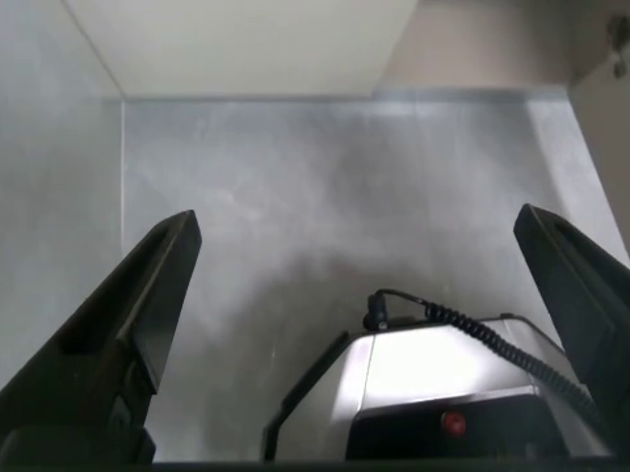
<question>How far is the point at [61, 122] from me, looking through this camera? Use a full sentence.</question>
<answer>From the viewpoint of this photo, the point at [61, 122] is 20.9 inches away.</answer>
<question>Can you tell me which is farther away, the point at [179, 437] or the point at [536, 144]? Use a full sentence.</question>
<answer>Of the point at [179, 437] and the point at [536, 144], the one farther from the camera is the point at [536, 144].</answer>
<question>How far does the point at [532, 127] lie from the point of view of this shot? Use a full sentence.</question>
<answer>The camera sees the point at [532, 127] at a depth of 34.5 inches.</answer>
<question>How far away does the point at [264, 146] sit from the point where this was shot? Use a full sentence.</question>
<answer>The depth of the point at [264, 146] is 31.3 inches.</answer>
